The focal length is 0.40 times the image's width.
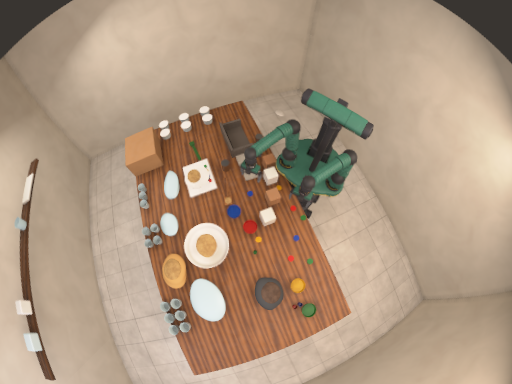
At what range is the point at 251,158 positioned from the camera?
1.095m

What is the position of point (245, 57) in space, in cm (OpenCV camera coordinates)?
(-14.4, -183.8, 236.7)

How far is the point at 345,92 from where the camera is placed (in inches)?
89.06

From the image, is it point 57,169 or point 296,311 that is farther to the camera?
point 57,169

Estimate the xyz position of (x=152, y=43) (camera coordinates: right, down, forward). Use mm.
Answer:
(-1173, -1683, 1669)

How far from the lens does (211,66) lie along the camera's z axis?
230.6 cm

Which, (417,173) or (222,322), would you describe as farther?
(417,173)

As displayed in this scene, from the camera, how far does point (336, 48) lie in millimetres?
1998

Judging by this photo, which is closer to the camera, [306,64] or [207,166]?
[207,166]

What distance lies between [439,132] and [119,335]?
157.12 inches

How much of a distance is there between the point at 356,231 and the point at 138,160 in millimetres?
2437

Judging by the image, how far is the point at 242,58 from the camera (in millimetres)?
2366

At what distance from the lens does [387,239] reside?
218.7 centimetres

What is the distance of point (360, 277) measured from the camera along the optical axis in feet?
6.578

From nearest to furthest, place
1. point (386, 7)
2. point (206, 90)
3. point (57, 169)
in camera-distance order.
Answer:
point (386, 7) < point (57, 169) < point (206, 90)

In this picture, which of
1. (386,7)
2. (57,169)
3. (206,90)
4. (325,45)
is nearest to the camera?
(386,7)

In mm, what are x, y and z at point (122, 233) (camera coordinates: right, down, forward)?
(-1689, 525, 2162)

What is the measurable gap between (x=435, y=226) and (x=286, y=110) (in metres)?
2.634

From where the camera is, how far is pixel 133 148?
1541mm

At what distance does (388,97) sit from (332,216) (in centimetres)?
151.6

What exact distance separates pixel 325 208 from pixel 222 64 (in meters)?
2.303

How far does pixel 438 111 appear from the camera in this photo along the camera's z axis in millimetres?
1169

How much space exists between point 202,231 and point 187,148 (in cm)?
80.4
